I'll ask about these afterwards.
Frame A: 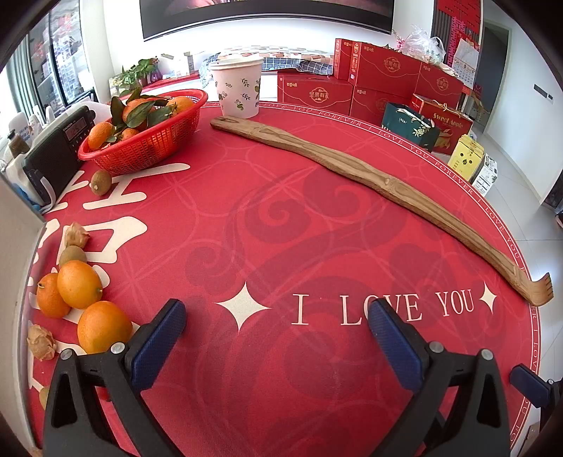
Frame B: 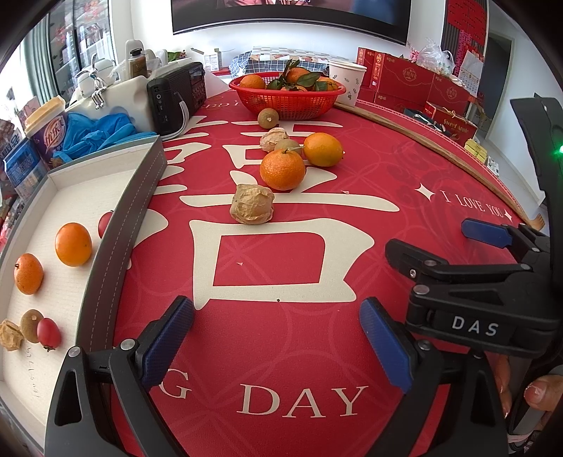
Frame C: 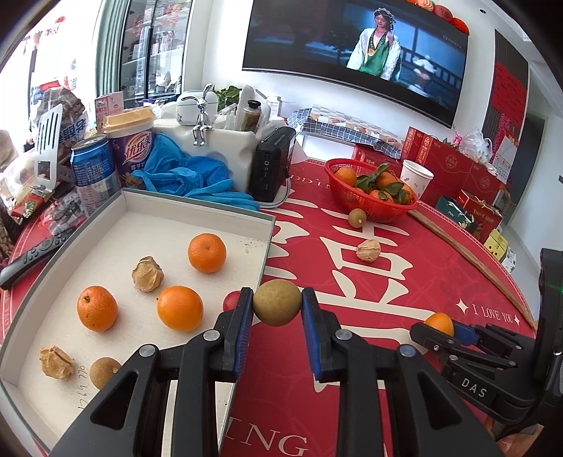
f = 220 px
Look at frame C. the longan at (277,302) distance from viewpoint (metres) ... 0.105
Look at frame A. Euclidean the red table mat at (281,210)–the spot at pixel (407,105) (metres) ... 1.341
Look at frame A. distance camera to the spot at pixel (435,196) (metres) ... 0.171
